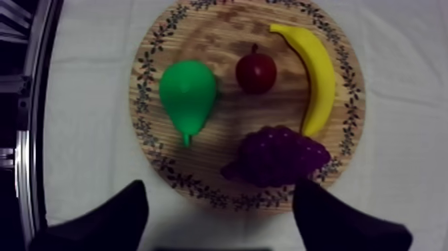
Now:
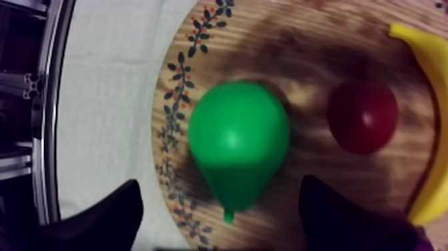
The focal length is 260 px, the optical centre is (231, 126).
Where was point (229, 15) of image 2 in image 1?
[175, 28]
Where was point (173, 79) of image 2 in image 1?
[142, 67]
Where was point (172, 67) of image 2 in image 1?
[141, 60]
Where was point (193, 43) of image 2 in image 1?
[154, 45]
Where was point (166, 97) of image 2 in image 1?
[138, 79]
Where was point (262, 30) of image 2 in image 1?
[194, 36]
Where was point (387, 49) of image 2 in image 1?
[269, 39]
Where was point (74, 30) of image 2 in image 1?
[60, 41]
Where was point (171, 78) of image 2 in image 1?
[140, 67]
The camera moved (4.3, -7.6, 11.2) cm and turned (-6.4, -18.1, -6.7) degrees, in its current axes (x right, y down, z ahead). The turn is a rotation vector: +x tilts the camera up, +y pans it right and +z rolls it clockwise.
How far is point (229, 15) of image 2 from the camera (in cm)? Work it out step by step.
In image 1: (175, 28)
Lens distortion: too large to triangulate
Estimated depth ≈ 18.1 cm
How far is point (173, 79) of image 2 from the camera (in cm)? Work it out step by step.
In image 1: (142, 67)
Lens distortion: too large to triangulate
Estimated depth ≈ 19.2 cm
